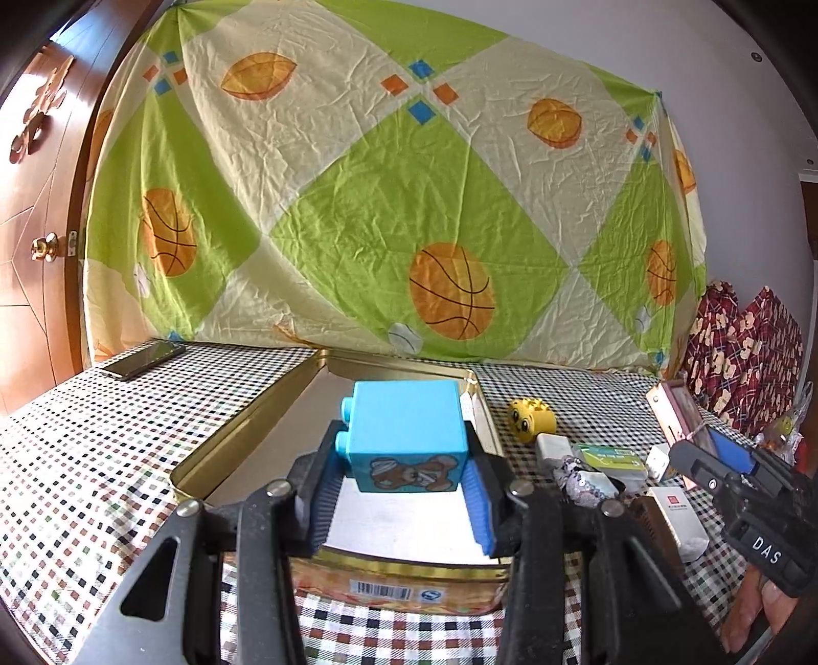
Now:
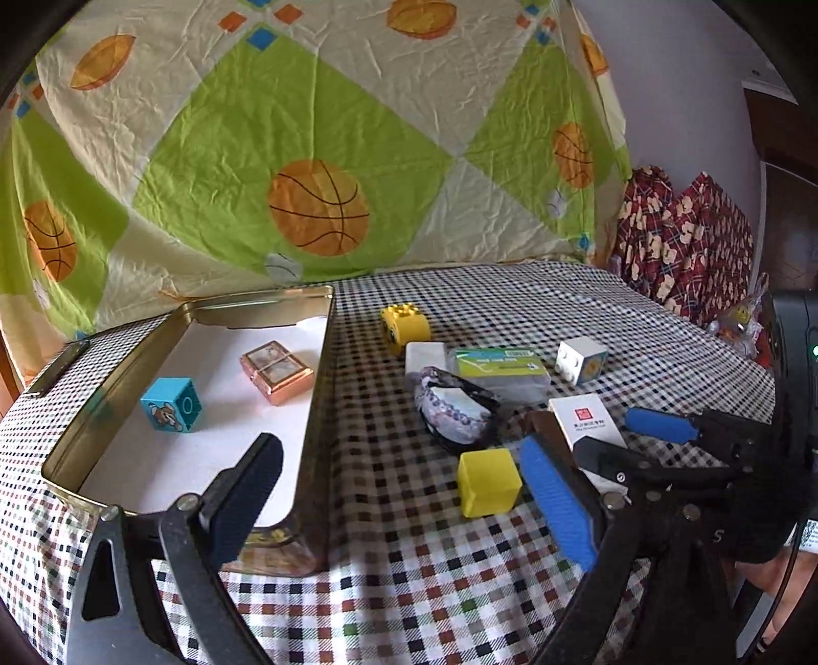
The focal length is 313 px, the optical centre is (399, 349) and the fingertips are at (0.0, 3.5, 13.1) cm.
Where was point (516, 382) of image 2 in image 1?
[623, 475]
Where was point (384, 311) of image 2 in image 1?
[516, 402]
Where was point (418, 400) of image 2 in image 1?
[562, 481]
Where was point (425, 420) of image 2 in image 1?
[566, 496]
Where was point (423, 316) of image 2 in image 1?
[551, 412]
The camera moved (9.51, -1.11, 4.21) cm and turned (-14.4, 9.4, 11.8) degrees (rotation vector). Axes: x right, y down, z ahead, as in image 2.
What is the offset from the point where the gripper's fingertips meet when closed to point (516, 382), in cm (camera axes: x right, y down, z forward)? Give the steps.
In image 1: (623, 475)
Lens distortion: too large to triangulate
Estimated depth ≈ 22.4 cm
Right of the camera ≈ 8.8 cm
Down from the camera ≈ 2.5 cm
Offset = (right, down, depth) - fingertips = (8.8, 2.5, 22.4) - (0.0, 3.5, 13.1) = (8.8, -1.0, 9.3) cm
Between the fingers? no
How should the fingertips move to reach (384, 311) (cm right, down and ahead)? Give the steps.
In image 1: (516, 402)
Lens distortion: too large to triangulate
Estimated depth ≈ 31.5 cm
Right of the camera = (x - centre x) · depth / focal length = (384 - 399) · 31.5 / 313 = -1.5 cm
Down from the camera = (y - centre y) · depth / focal length = (311 - 349) · 31.5 / 313 = -3.8 cm
Offset = (right, down, depth) - fingertips = (-1.5, -3.8, 31.5) - (0.0, 3.5, 13.1) = (-1.5, -7.3, 18.4) cm
Between the fingers? no
